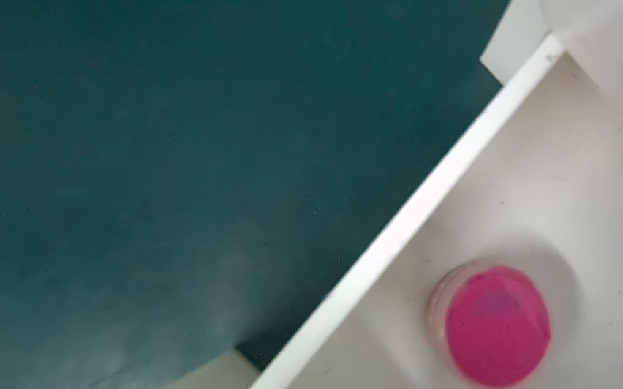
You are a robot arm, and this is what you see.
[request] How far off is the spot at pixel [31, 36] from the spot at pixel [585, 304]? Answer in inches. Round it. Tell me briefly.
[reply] Estimated: 9 in.
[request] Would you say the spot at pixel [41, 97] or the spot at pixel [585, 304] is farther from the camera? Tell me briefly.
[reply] The spot at pixel [41, 97] is more distant.
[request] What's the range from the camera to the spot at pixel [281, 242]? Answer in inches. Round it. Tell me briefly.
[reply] Roughly 7 in.
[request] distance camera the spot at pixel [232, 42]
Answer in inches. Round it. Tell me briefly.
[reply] Approximately 8 in.
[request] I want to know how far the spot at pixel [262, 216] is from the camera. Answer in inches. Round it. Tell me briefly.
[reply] Roughly 7 in.
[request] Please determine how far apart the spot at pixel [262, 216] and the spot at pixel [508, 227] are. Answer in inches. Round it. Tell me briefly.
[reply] That's roughly 4 in.
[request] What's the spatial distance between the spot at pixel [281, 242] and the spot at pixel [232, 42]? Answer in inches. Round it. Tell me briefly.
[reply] Estimated: 3 in.
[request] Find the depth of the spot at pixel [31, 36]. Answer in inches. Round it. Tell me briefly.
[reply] Maybe 8 in.
